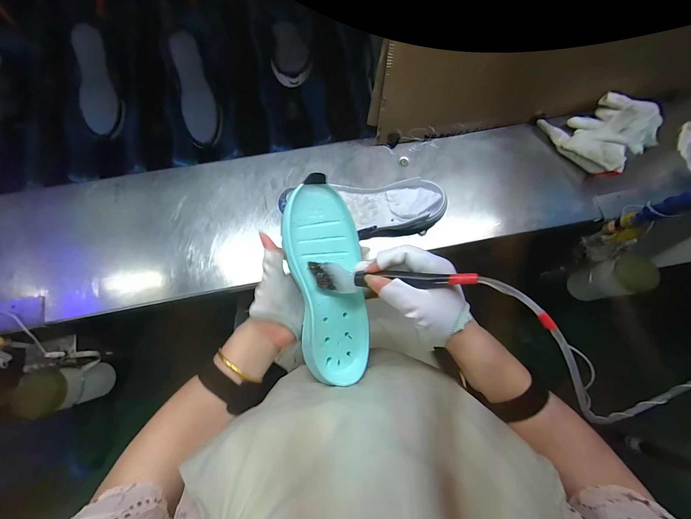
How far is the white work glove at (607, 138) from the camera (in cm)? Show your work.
Opposite edges: (555, 149), (660, 109)
True size ≈ 19.9 cm
Size in the image = √((660 - 555)² + (149 - 109)²) = 112 px
Focal length ≈ 300 px
Depth = focal length × true size / size in the image = 300 × 19.9 / 112 = 53.3 cm
